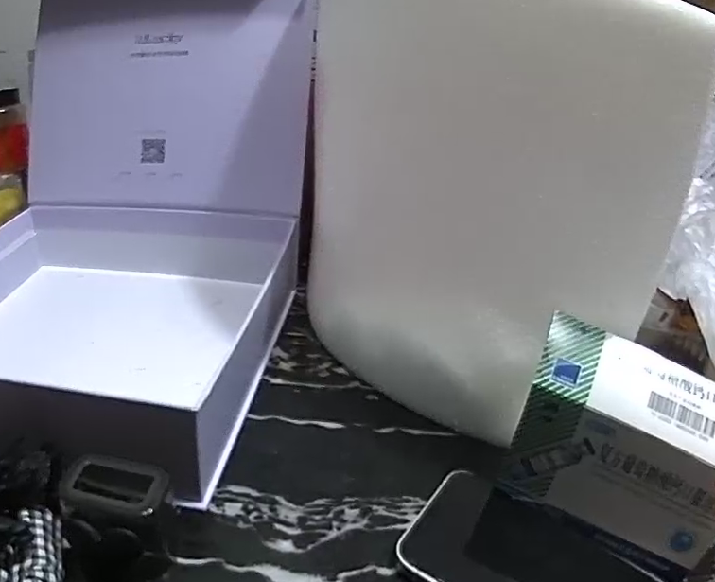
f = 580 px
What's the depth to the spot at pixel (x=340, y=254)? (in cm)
36.0 centimetres
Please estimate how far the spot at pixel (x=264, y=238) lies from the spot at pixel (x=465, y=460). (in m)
0.216 metres
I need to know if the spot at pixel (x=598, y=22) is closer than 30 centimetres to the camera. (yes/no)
yes
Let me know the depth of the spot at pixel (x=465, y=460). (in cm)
30.2 centimetres
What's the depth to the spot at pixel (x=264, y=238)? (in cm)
42.3 centimetres
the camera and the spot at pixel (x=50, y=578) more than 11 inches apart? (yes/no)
no
